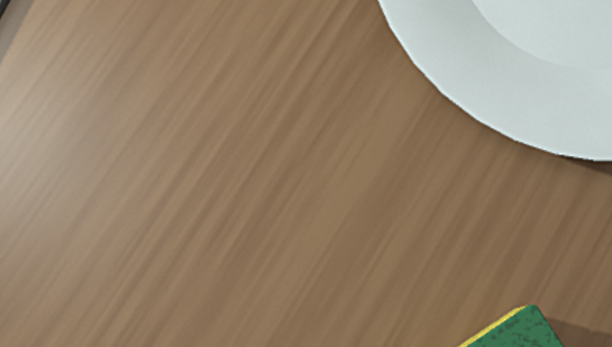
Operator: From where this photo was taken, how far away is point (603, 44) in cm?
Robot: 55.2cm.
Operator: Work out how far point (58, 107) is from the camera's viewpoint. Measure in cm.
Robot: 51.8cm.
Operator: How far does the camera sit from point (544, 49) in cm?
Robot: 54.8cm.
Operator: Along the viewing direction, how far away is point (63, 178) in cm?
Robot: 51.1cm.
